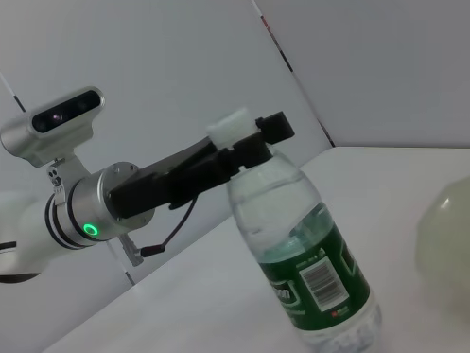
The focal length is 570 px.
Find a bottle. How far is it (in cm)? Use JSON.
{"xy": [287, 229], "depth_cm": 40.3}
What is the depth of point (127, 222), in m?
0.471
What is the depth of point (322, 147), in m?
0.978
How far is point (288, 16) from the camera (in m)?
0.868
